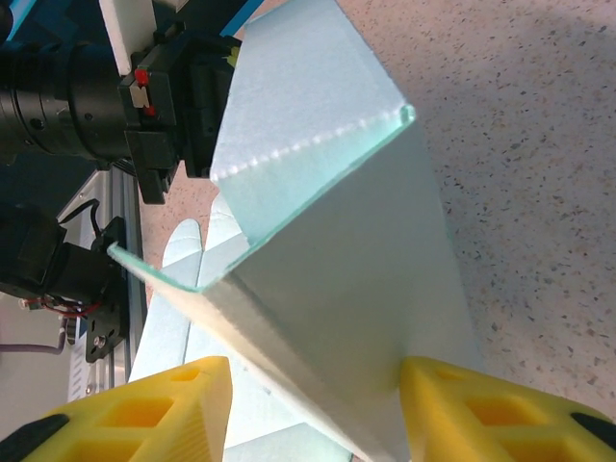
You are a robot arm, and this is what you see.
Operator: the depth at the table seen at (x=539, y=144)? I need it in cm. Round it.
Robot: 22
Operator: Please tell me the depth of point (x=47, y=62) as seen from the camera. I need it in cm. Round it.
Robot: 18
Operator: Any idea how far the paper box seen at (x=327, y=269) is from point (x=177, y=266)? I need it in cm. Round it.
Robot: 23
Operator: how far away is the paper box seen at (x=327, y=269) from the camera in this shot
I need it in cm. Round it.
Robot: 7
